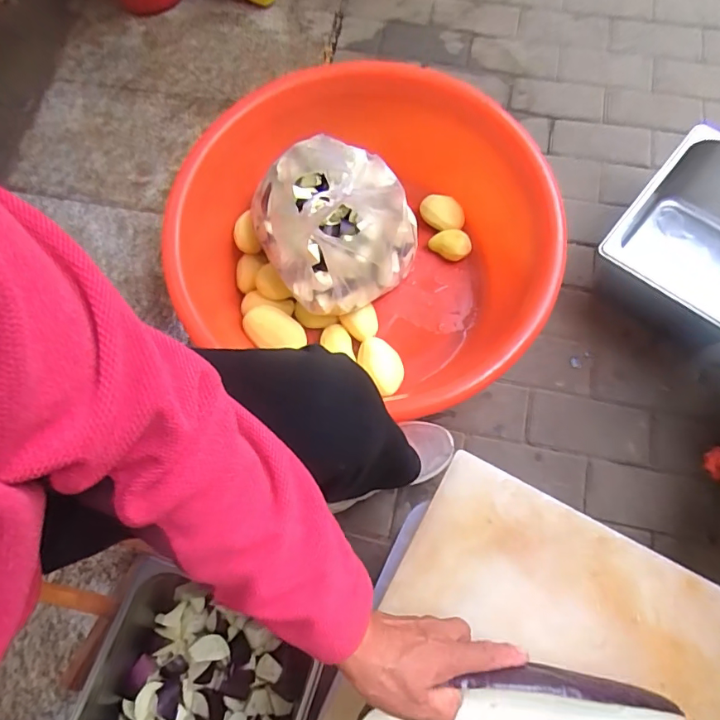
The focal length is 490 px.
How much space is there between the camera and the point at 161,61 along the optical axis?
1035 millimetres

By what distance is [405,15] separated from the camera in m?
1.100

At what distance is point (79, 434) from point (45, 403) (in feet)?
0.076

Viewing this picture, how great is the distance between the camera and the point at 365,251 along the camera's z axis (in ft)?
2.457

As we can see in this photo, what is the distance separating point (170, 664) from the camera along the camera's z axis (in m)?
0.685

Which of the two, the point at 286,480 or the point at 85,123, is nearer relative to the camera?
the point at 286,480

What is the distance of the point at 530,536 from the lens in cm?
49.0

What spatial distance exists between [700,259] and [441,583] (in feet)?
2.821

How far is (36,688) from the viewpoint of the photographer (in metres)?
0.714

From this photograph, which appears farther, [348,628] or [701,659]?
[701,659]

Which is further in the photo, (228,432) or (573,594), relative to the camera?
(573,594)

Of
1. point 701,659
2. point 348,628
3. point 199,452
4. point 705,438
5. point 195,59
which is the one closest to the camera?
point 199,452

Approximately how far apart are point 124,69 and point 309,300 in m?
0.730

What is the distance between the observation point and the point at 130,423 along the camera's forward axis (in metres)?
0.268

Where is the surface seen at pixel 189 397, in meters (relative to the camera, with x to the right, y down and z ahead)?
(-0.105, 0.023, 0.304)

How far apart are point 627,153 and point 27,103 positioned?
1.240 meters

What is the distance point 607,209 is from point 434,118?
1.359ft

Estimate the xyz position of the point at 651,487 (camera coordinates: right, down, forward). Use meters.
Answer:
(0.465, 0.202, 0.785)

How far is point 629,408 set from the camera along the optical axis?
83.1cm

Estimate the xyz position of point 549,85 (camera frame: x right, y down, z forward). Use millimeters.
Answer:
(406, -589, 1057)

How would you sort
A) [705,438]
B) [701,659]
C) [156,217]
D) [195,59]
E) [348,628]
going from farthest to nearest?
[195,59] → [156,217] → [705,438] → [701,659] → [348,628]

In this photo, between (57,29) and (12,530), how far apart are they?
1283 millimetres

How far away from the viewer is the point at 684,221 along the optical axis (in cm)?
94.3
